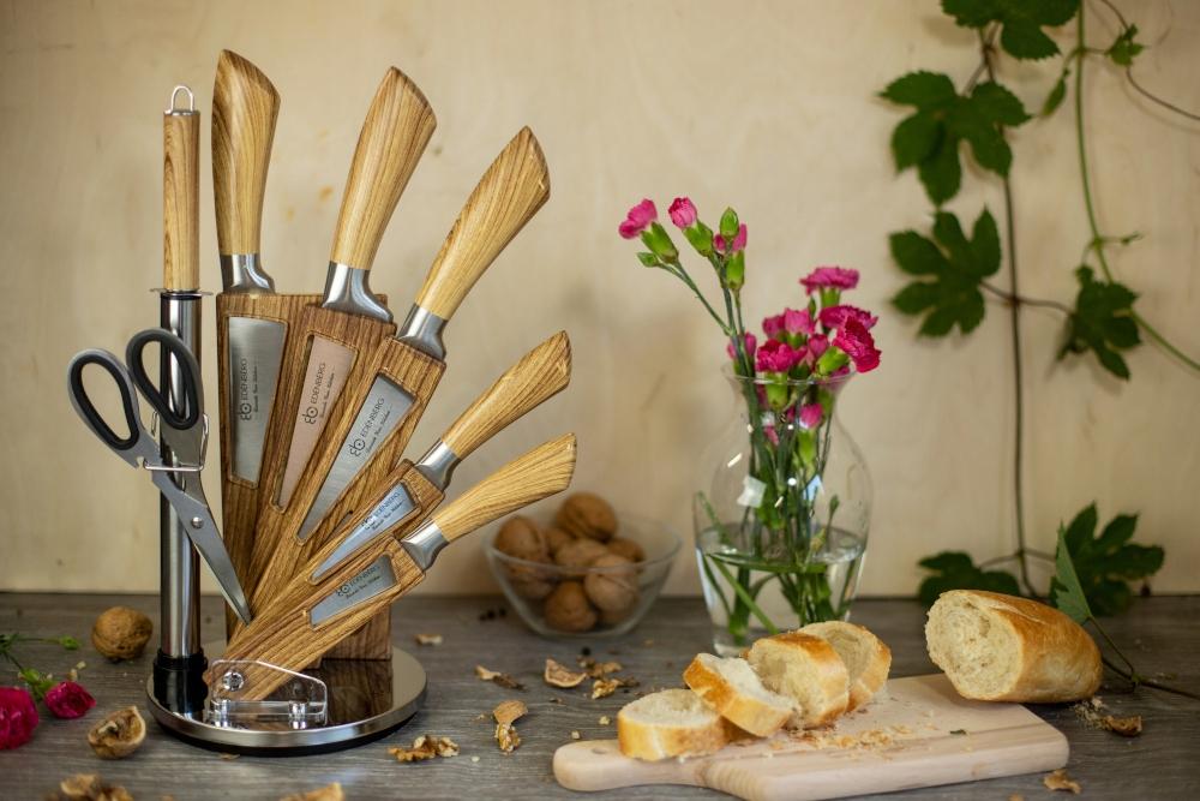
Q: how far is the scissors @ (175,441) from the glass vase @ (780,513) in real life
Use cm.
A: Approximately 39.7 cm
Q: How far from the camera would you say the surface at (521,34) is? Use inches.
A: Approximately 52.4 in
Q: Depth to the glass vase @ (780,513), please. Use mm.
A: Approximately 1223 mm
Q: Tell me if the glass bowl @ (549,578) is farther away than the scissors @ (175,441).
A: Yep
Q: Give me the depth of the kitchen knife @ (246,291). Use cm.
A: Approximately 113.7 cm
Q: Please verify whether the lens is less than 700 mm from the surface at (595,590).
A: Nope
